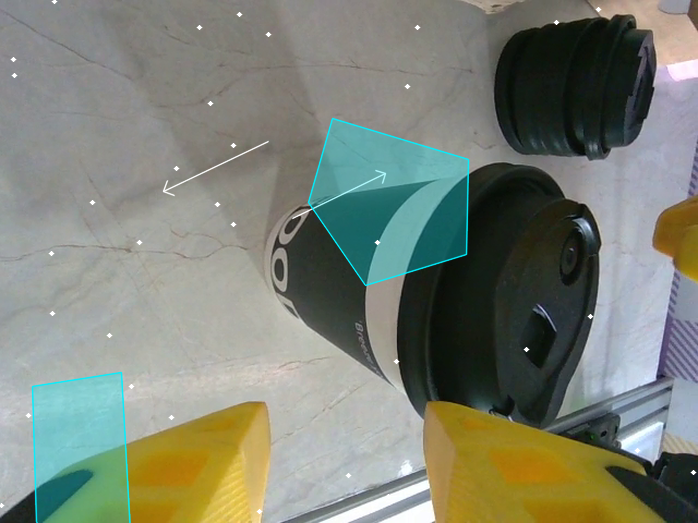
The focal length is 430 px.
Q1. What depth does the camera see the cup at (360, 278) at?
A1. About 5.2 inches

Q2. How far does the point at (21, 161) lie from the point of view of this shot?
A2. About 5.9 inches

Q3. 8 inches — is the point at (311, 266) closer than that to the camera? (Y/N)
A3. Y

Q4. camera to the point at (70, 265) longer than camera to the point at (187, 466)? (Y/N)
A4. Y

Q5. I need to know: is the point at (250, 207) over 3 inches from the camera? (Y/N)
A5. Y

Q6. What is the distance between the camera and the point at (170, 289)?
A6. About 7.3 inches

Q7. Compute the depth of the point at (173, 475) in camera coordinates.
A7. About 2.6 inches

